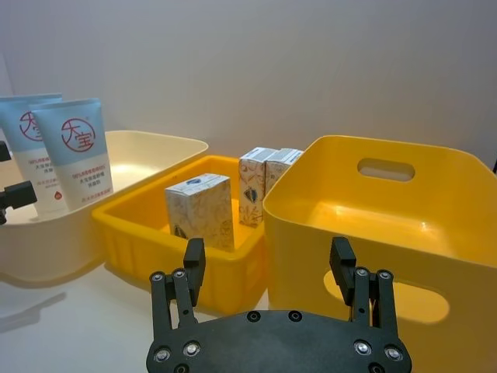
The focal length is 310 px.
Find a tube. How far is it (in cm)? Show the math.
Location: (71, 124)
Opposite edges: (51, 158), (104, 138)
Size in pixels = sqrt((104 - 51)**2 + (158 - 138)**2) = 57 px
Physical size ~ 6.2 cm
Depth = focal length * physical size / size in pixels = 310 * 6.2 / 57 = 33.7 cm
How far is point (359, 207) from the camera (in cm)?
48.5
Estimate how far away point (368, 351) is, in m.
0.108
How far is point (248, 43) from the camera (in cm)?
47.5
